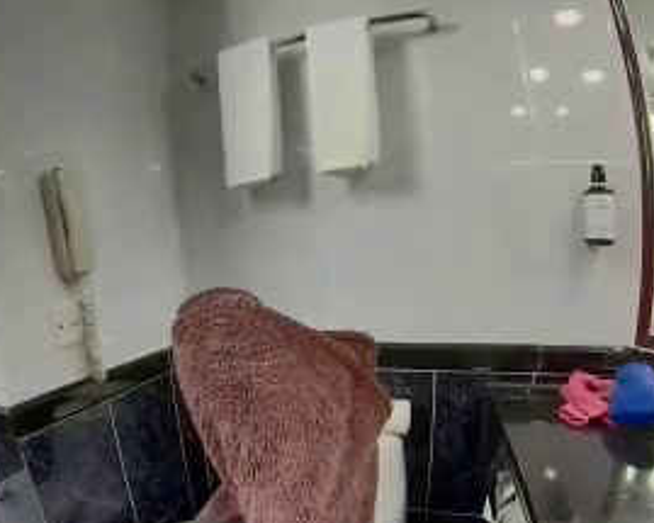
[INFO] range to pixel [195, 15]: 0.97 m
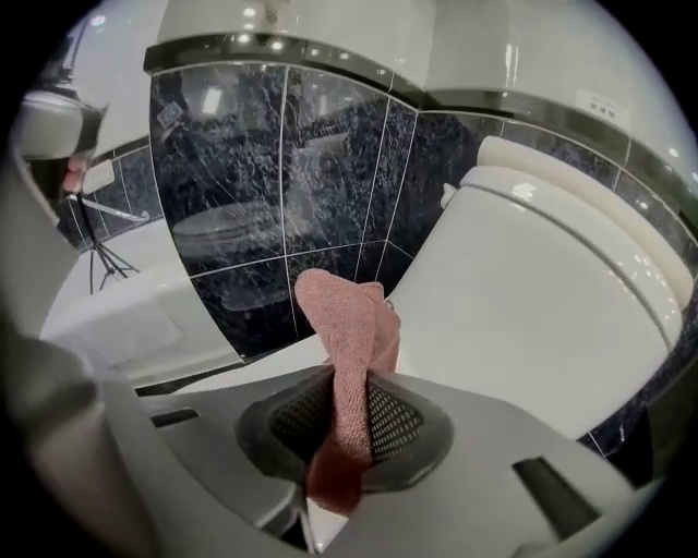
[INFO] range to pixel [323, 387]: 0.09 m
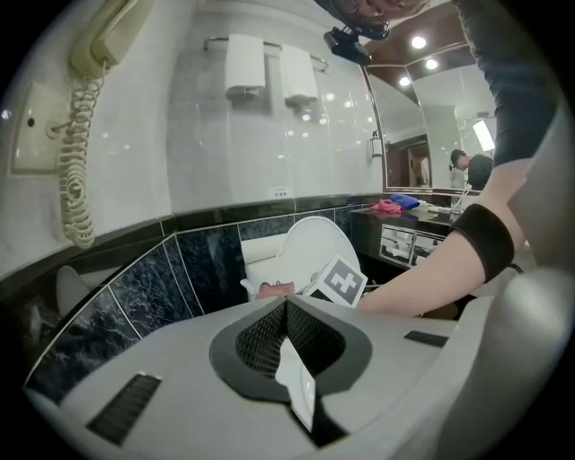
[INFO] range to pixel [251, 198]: 0.48 m
